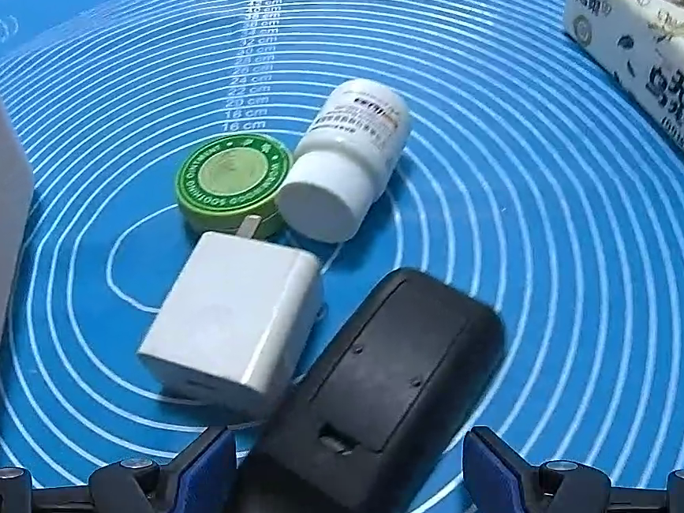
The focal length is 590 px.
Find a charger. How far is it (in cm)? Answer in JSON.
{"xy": [236, 334], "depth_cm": 17.4}
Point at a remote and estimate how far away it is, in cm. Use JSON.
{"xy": [362, 421], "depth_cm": 16.3}
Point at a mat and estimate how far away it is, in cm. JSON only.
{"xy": [638, 302], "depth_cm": 20.2}
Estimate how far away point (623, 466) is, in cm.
16.9
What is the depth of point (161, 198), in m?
0.246
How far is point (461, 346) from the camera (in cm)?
17.6
